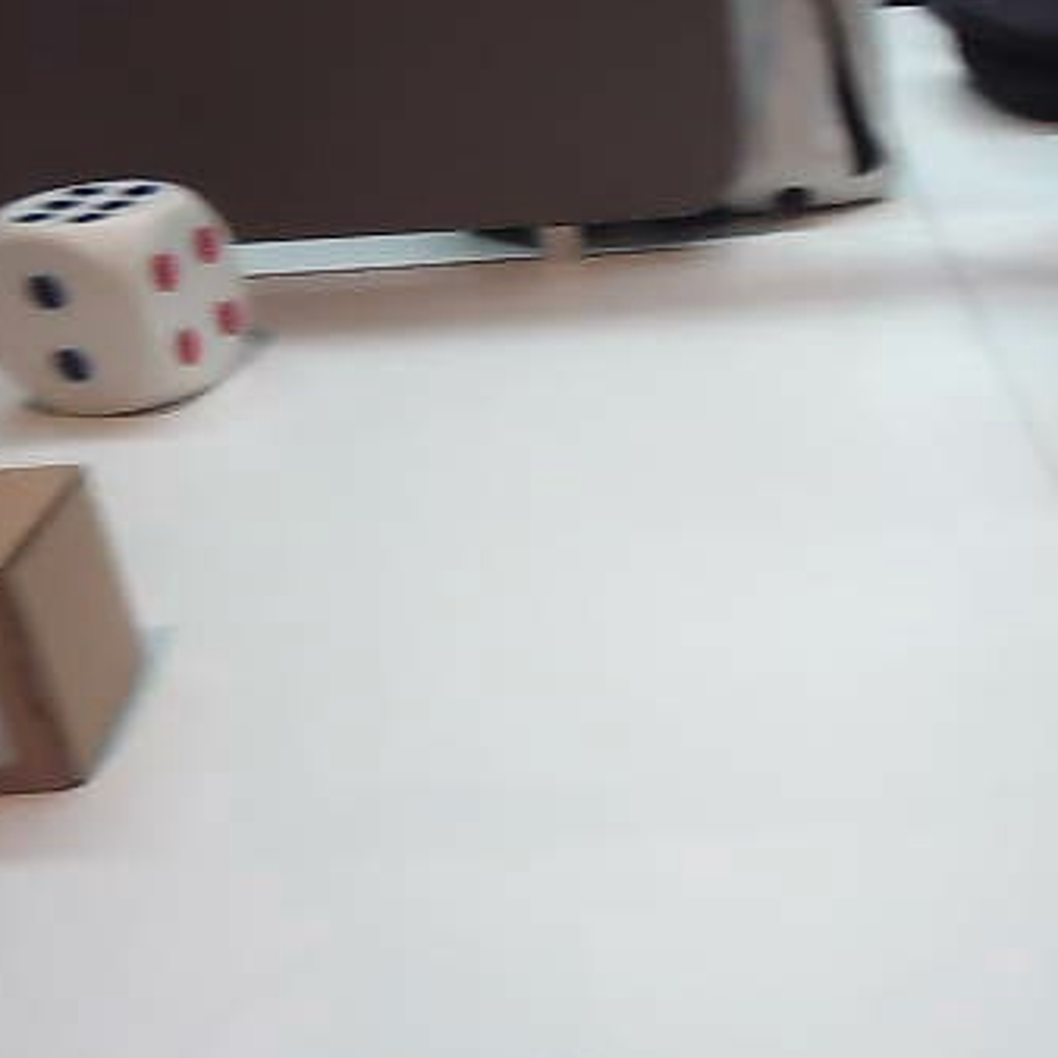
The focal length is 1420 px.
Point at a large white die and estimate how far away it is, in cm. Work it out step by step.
Location: (111, 309)
Edge pixels: (86, 182), (132, 410)
Size in the image = √((132 − 86)² + (410 − 182)²) = 233 px
Real size ≈ 10.4 cm
Distance from the camera = focal length × real size ÷ size in the image = 1420 × 10.4 ÷ 233 = 63.4 cm
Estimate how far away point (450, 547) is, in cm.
48.8
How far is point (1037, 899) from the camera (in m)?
0.322
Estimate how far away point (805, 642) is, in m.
0.421
